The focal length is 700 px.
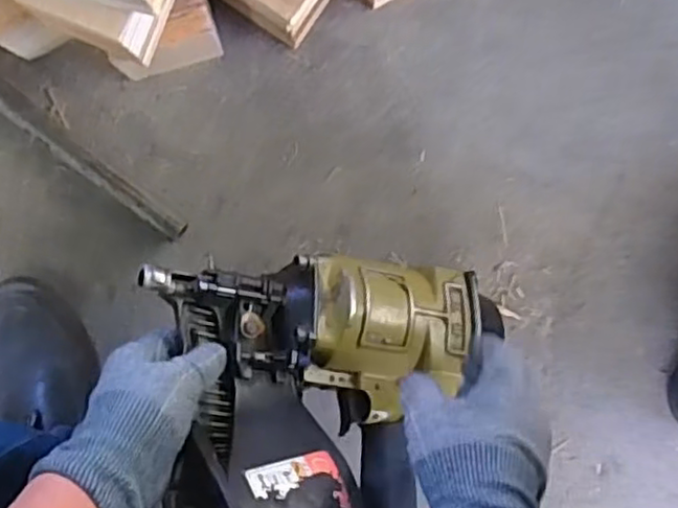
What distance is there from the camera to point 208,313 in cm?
51.2

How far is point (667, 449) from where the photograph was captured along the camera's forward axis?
68.2 cm

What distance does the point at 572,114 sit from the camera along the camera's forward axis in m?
0.671

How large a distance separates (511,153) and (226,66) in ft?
0.939

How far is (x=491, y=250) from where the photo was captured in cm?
68.2

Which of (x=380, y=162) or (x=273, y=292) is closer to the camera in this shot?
(x=273, y=292)

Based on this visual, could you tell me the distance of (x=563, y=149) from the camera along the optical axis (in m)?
0.676

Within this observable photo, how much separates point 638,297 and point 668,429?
0.129 metres

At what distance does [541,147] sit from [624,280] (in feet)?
0.488

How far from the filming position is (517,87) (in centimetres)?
67.7

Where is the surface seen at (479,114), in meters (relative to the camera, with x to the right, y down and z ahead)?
(0.133, -0.132, 0.680)

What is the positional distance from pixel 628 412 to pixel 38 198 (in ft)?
1.993

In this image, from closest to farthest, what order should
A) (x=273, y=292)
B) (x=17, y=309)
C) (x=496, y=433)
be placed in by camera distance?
(x=496, y=433), (x=273, y=292), (x=17, y=309)

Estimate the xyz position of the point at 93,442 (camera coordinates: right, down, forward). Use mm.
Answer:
(-142, 109, 399)

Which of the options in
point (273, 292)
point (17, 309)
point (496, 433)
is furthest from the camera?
point (17, 309)

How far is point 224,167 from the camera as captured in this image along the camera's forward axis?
2.227 feet

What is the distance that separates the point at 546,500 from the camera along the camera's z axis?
67.7cm

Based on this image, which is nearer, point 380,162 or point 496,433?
point 496,433

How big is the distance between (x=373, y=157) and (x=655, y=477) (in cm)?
40.8

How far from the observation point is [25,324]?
626 mm

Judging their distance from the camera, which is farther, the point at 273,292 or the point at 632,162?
the point at 632,162

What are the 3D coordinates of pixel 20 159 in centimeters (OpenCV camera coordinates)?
(-31.5, -9.3, 68.6)

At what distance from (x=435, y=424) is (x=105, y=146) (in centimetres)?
43.1
